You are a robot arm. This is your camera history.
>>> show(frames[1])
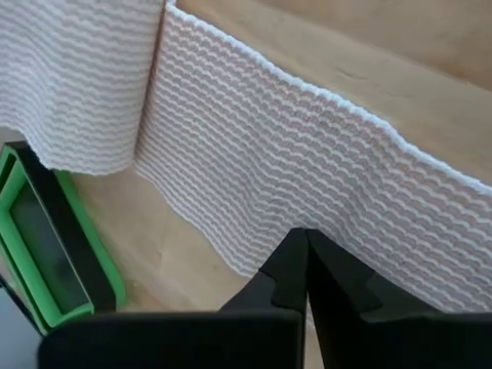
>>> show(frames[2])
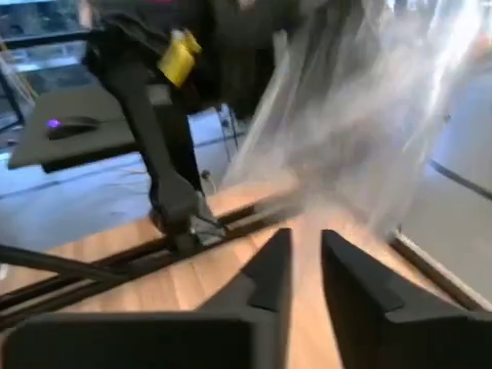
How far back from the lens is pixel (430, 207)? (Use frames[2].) 193.4 centimetres.
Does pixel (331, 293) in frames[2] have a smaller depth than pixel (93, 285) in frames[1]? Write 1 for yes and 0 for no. 1
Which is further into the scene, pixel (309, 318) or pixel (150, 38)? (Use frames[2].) Pixel (309, 318).
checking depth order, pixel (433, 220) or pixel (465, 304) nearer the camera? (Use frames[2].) Pixel (465, 304).
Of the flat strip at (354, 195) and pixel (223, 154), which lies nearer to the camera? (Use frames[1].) The flat strip at (354, 195).
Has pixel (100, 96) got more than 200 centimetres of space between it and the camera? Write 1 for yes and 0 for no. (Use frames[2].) 0
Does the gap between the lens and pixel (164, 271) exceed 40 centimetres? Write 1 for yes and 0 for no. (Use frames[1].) 0
